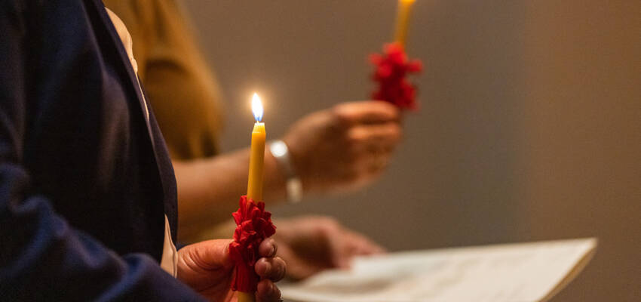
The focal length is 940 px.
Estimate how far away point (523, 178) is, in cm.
132.6
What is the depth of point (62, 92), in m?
0.536
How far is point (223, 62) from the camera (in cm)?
125.3
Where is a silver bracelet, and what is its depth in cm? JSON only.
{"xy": [287, 170], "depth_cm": 90.8}
